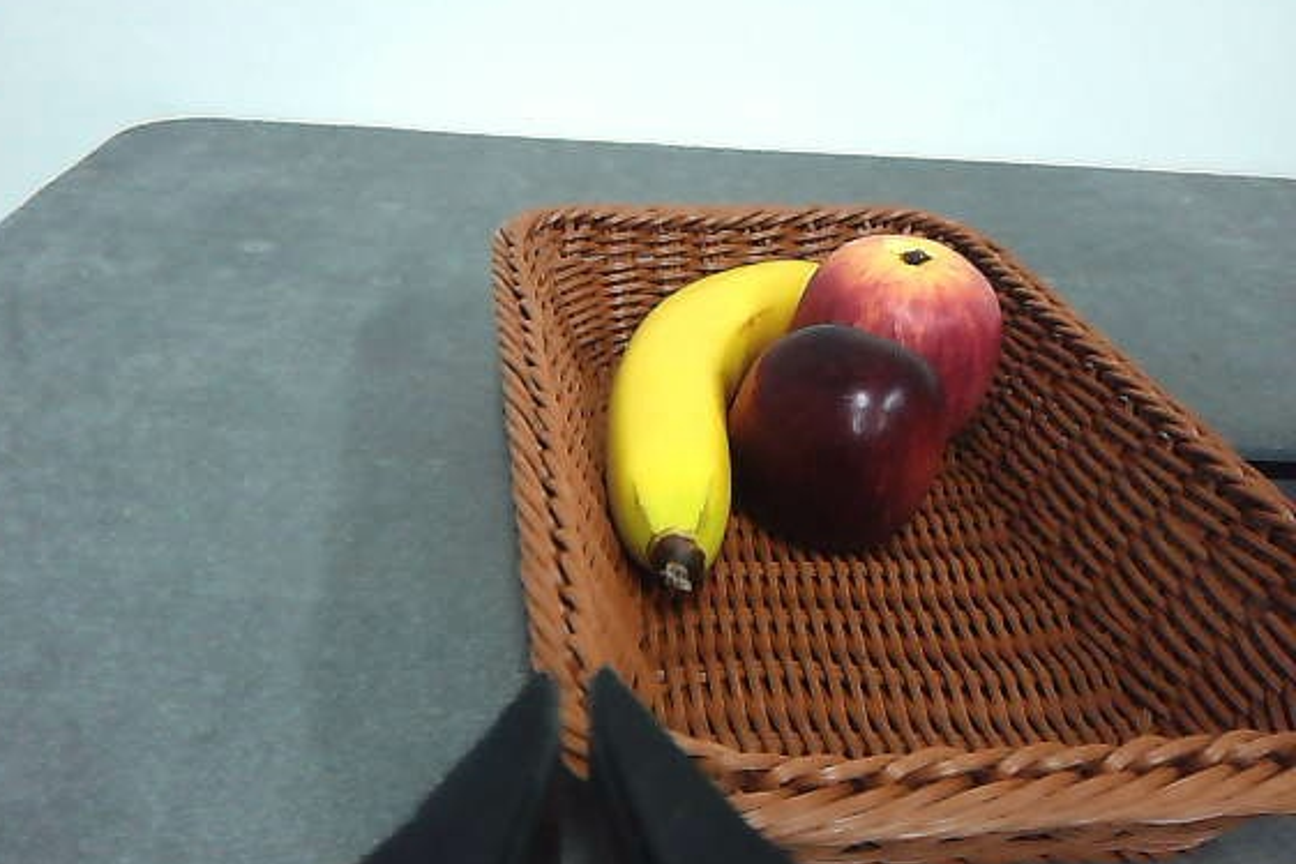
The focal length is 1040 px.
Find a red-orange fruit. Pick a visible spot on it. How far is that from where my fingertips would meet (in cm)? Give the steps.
Where the fingertips would meet: pixel (583, 701), depth ≈ 12.3 cm
Red-orange fruit: pixel (905, 291), depth ≈ 32.9 cm
Ahead = object depth − fingertip depth = 32.9 − 12.3 = 20.6 cm
Right of the fingertips ≈ 10.2 cm
Down from the fingertips ≈ -8.0 cm
Straight-line distance = √(ahead² + right² + down²) = √(20.6² + 10.2² + (-8.0)²) = 24.3 cm
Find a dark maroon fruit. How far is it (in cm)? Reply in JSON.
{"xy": [842, 432], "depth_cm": 29.2}
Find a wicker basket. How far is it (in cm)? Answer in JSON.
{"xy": [974, 786], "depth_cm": 19.0}
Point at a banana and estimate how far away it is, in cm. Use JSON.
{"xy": [676, 418], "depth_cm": 30.5}
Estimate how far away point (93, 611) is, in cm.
29.2
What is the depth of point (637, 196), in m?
0.61
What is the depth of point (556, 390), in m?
0.31
